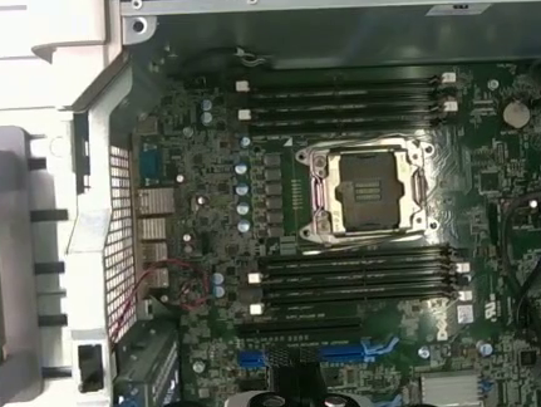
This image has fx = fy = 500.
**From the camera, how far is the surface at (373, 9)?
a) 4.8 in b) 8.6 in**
b) 8.6 in

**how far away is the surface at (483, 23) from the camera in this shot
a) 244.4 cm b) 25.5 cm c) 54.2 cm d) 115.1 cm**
b) 25.5 cm

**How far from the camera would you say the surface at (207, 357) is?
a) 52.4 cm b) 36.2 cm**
b) 36.2 cm

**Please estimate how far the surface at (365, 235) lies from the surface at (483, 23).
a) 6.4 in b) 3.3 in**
a) 6.4 in

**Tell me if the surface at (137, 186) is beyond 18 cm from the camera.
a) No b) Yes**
b) Yes

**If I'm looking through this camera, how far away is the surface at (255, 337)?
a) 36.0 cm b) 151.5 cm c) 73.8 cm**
a) 36.0 cm

